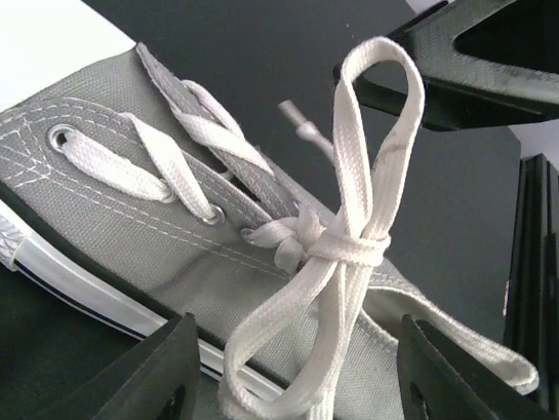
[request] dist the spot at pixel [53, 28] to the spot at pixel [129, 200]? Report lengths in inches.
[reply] 2.4 inches
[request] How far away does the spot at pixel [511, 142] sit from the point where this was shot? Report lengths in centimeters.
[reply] 54.1 centimeters
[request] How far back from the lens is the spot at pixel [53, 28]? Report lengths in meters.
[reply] 0.130 meters
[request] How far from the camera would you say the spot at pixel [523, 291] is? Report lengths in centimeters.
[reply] 35.8 centimeters
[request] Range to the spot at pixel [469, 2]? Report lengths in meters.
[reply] 0.130 meters
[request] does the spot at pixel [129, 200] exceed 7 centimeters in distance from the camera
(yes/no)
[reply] yes
